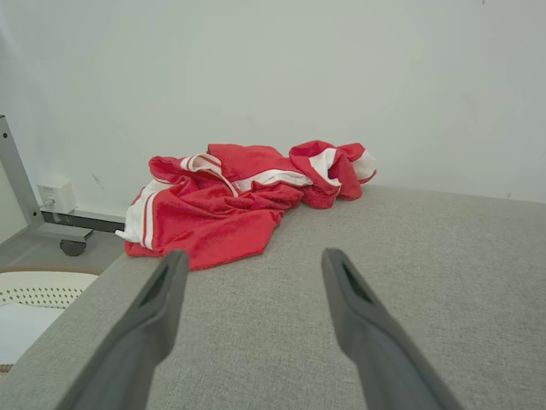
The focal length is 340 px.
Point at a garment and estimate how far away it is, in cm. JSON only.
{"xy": [217, 196], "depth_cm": 33.6}
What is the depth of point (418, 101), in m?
0.61
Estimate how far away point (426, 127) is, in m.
0.63
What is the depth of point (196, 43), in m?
0.70
